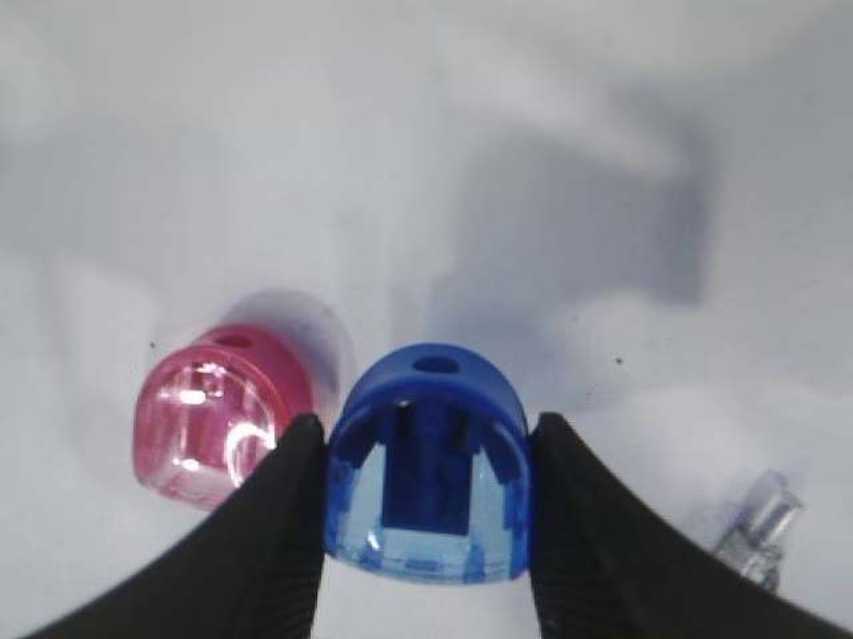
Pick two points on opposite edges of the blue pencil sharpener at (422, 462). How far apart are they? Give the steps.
True size ≈ 3.2 cm
Opposite edges: (329, 459), (531, 466)
Size in pixels = √((531 - 329)² + (466 - 459)²) = 202 px
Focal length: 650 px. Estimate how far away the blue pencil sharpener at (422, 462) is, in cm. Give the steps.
Depth = focal length · true size / size in pixels = 650 · 3.2 / 202 = 10.3 cm
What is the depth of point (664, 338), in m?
0.142
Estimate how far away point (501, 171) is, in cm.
13.8
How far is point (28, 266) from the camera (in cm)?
15.8
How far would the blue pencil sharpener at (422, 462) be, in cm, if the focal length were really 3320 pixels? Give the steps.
Depth = focal length · true size / size in pixels = 3320 · 3.2 / 202 = 52.6 cm
